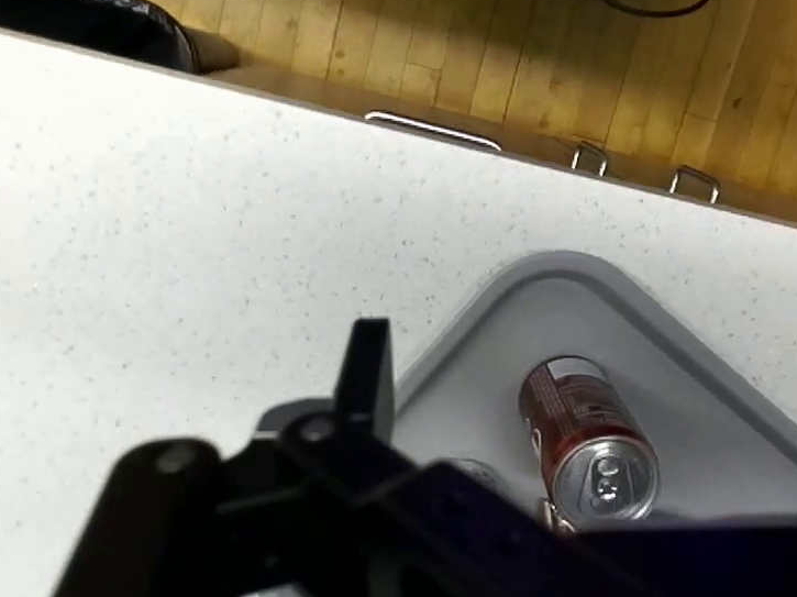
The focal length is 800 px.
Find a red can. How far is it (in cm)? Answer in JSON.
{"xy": [594, 450], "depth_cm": 38.8}
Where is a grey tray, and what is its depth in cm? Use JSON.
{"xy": [560, 307], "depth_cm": 47.8}
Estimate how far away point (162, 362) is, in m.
0.470
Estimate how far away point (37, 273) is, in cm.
45.1
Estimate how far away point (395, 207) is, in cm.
45.8
